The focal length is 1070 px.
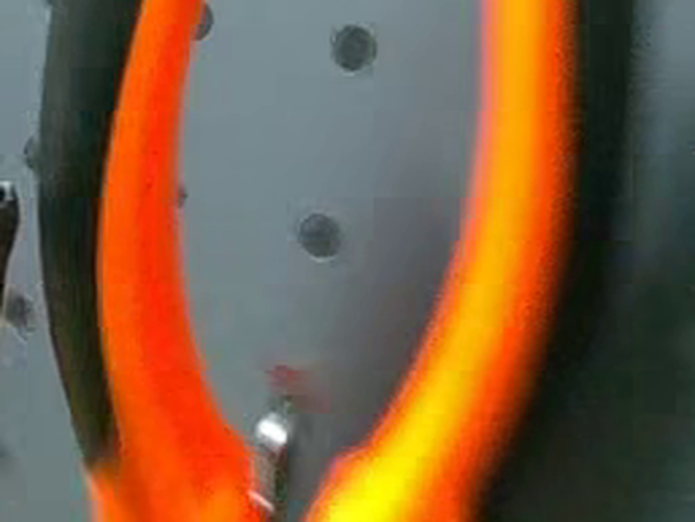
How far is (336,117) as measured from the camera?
137mm

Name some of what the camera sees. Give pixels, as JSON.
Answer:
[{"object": "orange-and-black pliers", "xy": [169, 439]}]

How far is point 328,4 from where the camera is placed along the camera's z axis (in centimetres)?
13.6

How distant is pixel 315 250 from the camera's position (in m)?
0.141

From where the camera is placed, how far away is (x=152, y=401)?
0.337 ft

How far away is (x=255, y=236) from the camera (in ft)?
0.475

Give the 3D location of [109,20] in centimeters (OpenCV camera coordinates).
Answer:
(-2.0, -2.0, 8.7)

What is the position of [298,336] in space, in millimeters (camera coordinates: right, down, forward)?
(-7, 10, 144)

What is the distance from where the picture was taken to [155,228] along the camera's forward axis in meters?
0.096

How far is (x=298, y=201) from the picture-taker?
141 mm

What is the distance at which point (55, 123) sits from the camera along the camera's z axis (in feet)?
0.300
